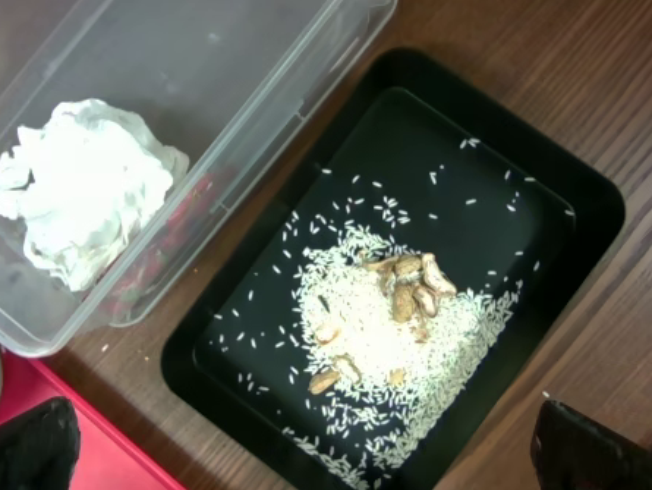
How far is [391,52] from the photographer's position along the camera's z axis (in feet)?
1.014

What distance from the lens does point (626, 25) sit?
34.6cm

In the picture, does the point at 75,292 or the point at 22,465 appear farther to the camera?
the point at 75,292

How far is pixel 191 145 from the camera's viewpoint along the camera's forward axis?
0.341 metres

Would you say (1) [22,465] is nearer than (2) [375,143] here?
Yes

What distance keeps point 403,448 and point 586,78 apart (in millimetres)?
289

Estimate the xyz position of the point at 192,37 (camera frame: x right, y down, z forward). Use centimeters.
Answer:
(-9.8, -15.3, 34.6)

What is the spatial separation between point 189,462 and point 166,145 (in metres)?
0.227

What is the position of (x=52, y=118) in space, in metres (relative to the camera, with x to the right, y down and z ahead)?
(-0.194, -0.090, 0.326)

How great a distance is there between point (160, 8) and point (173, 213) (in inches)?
7.63

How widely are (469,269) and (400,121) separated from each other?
114 mm

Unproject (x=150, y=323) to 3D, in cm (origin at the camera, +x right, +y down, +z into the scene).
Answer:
(-12.7, 5.7, 33.7)

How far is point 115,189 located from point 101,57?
11.7cm

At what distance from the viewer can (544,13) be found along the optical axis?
0.347 meters

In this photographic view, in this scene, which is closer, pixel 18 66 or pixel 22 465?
pixel 22 465

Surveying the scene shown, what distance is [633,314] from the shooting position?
0.333m

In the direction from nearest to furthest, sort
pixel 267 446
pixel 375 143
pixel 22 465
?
pixel 22 465
pixel 267 446
pixel 375 143

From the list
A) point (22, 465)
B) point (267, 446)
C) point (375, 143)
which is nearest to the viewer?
point (22, 465)

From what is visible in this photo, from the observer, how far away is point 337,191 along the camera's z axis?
0.338m

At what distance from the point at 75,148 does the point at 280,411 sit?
0.224 metres

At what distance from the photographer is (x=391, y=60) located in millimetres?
316

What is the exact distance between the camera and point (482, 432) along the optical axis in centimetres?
32.9

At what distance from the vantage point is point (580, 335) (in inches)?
13.11
